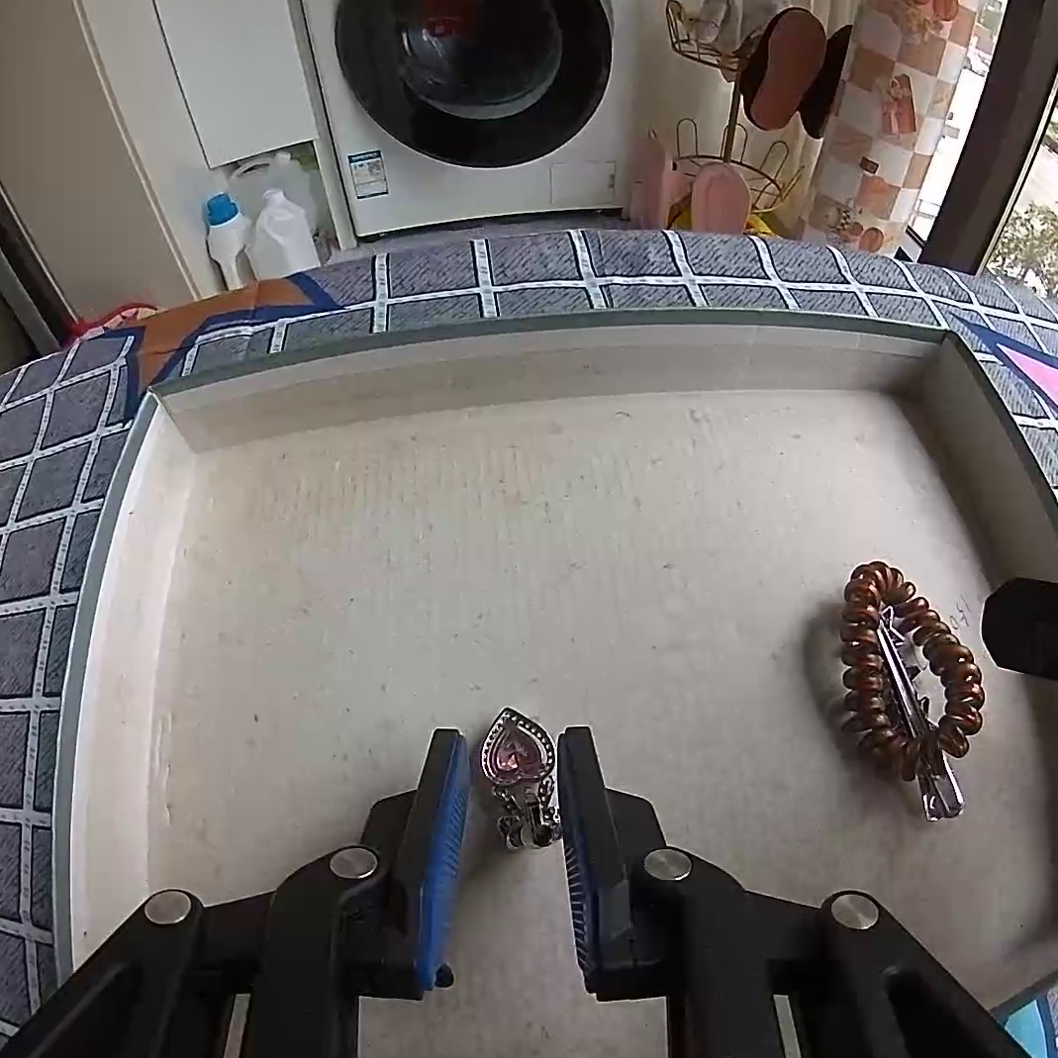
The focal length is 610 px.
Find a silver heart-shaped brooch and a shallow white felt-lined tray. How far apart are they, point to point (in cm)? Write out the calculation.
Silver heart-shaped brooch: pixel (519, 772), depth: about 13.7 cm
Shallow white felt-lined tray: pixel (508, 349), depth: about 17.8 cm
Difference across the image: about 11.6 cm
Depth difference = 17.8 - 13.7 = 4.1 cm
Total distance = sqrt(difference across the image^2 + depth difference^2) = sqrt(11.6^2 + 4.1^2) = 12.3 cm
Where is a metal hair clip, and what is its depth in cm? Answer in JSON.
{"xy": [929, 784], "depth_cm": 12.6}
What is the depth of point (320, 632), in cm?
16.4
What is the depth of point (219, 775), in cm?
14.7
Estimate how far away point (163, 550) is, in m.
0.174
